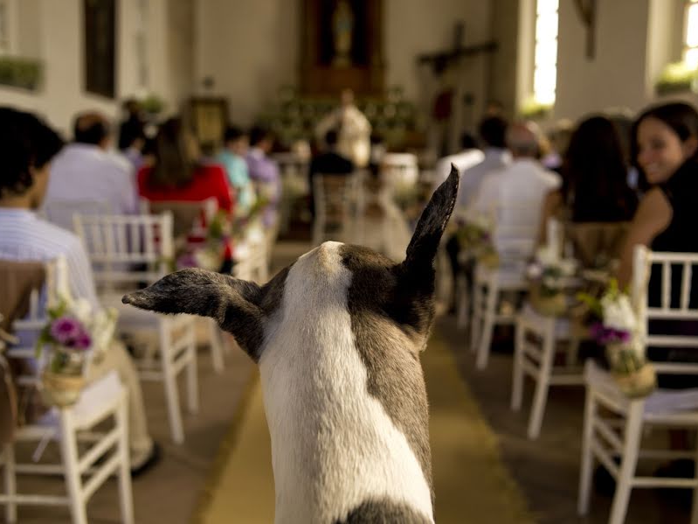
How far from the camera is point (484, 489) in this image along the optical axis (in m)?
2.61

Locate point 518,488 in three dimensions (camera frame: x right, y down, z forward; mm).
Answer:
(633, 845, 2627)

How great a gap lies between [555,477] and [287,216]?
7.22 meters

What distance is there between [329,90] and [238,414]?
1214 cm

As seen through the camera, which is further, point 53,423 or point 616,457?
point 616,457

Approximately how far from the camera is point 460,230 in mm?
4127

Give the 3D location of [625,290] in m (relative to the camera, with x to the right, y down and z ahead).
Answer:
(0.87, 0.09, 2.20)

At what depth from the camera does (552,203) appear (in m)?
3.53

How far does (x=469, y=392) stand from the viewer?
3.71 m

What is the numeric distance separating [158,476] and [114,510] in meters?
0.29

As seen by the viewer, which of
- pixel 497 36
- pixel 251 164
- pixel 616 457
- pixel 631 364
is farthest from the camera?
pixel 497 36

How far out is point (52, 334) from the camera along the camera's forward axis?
1.89 meters

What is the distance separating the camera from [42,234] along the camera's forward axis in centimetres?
205

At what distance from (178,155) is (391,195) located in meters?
4.26

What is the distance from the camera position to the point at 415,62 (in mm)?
15028

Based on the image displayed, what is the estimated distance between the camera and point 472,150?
625 cm

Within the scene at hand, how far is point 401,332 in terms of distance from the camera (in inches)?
31.6

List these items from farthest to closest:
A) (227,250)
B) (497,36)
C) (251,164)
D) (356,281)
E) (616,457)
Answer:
(497,36), (251,164), (227,250), (616,457), (356,281)

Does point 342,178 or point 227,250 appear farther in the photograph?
point 342,178

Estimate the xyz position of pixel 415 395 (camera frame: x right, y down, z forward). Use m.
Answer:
(0.07, 0.15, 0.78)

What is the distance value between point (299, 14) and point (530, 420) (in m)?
13.5

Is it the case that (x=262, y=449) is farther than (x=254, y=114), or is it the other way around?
(x=254, y=114)

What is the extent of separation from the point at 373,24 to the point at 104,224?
41.5 ft
